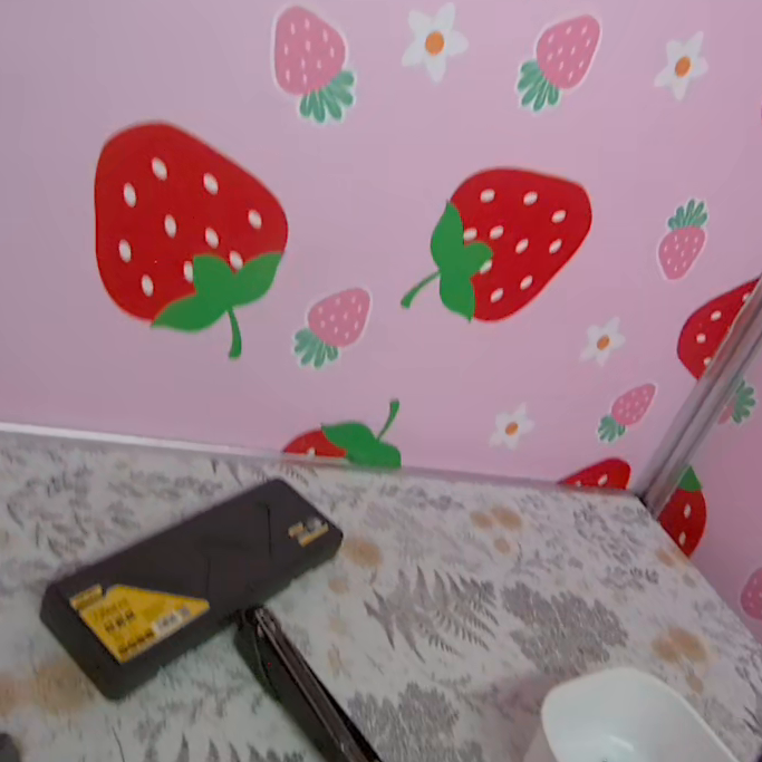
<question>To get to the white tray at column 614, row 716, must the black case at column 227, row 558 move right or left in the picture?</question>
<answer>right</answer>
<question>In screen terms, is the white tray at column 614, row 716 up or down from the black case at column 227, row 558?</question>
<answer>down</answer>
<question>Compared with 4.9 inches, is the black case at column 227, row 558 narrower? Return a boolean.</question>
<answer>true</answer>
